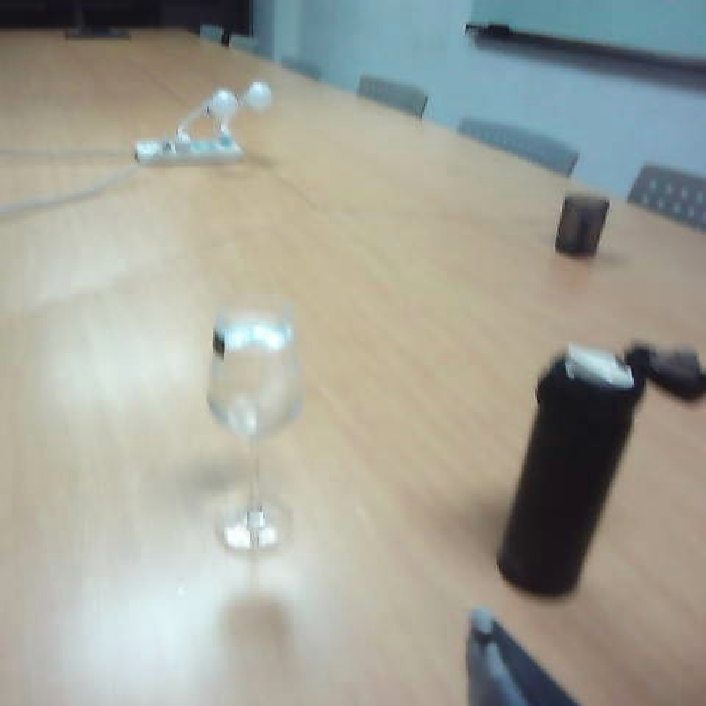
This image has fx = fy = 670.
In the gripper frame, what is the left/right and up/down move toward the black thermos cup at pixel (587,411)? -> right by 21.2 cm / down by 16.4 cm
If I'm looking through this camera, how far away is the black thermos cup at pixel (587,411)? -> 43.5 cm
